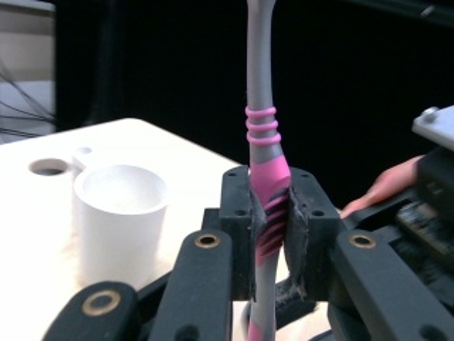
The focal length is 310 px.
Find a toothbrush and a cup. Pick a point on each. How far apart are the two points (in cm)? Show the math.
Toothbrush: at (268, 168), depth ≈ 9.0 cm
Cup: at (118, 191), depth ≈ 29.0 cm
Offset in the image plane ≈ 12.5 cm
Depth offset = 29.0 - 9.0 = 20.0 cm
Straight-line distance = √(offset in the image plane² + depth offset²) = √(12.5² + 20.0²) = 23.6 cm
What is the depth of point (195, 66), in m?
1.083
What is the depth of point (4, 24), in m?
1.314
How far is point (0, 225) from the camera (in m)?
0.309
